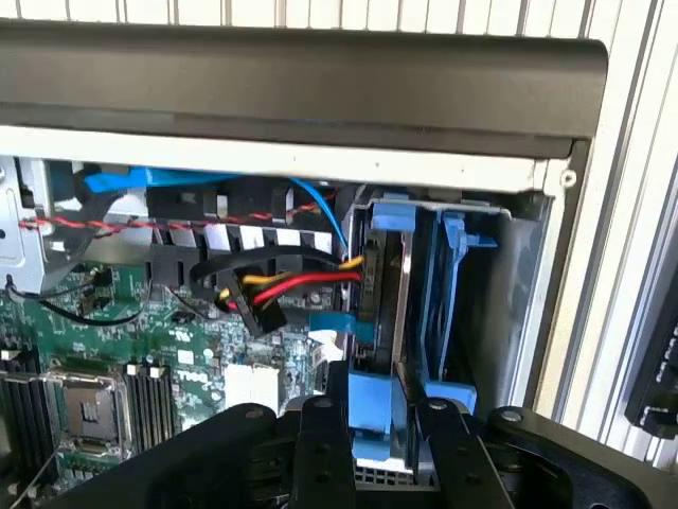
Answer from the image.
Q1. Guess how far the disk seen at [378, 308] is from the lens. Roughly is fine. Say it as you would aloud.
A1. One hundred seventy-six millimetres.

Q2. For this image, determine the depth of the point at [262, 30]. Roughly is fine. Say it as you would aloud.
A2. One hundred forty-one millimetres.

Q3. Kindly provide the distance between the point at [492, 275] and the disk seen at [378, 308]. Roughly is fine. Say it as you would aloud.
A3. Sixty-seven millimetres.

